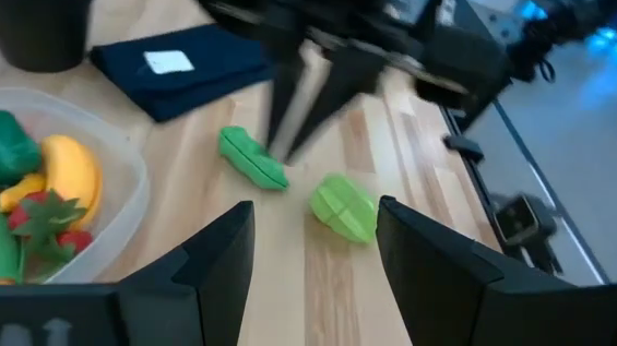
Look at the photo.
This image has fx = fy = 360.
From the point of view of a person staring straight into this camera, is the banana @ x=72, y=169 toward their right or left?
A: left
B: right
B: right

If the camera had to face the banana @ x=72, y=169 squarely, which way would it rotate, left or right?
A: right
B: left
B: left

To separate the green pea pod @ x=245, y=153 from the gripper, is it good advice to move the green pea pod @ x=245, y=153 toward the camera image's left?
A: yes
B: no
A: yes

